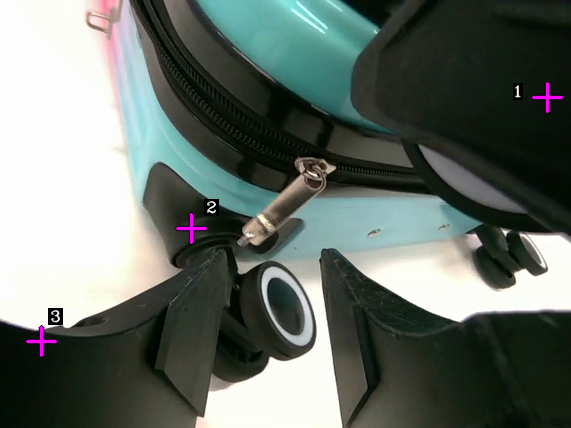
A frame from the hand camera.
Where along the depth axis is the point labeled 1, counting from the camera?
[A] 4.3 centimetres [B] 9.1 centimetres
A

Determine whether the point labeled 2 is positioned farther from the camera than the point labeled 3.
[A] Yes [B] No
A

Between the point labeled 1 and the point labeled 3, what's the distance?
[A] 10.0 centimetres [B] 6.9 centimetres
B

